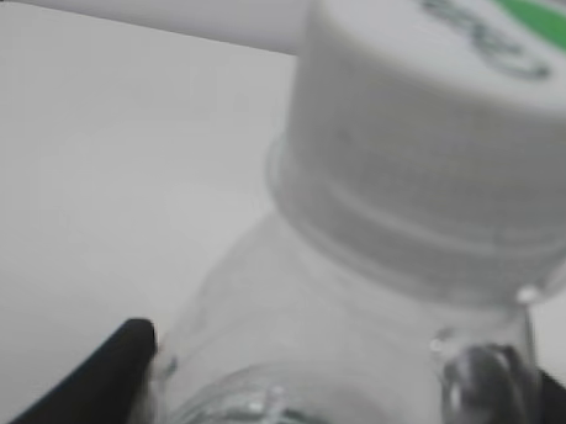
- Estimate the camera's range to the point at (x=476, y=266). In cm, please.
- Roughly 36.5 cm from the viewpoint.
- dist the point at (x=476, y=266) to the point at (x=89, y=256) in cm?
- ~22.6 cm
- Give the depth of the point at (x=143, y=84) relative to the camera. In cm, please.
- Somewhere near 55.8 cm.
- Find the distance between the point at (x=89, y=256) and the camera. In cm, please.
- Estimated at 34.8 cm.
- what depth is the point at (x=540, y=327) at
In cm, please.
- Looks like 35.4 cm.
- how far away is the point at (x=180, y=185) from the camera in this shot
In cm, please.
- About 42.3 cm.
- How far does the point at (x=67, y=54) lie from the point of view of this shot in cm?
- Somewhere near 59.1 cm.
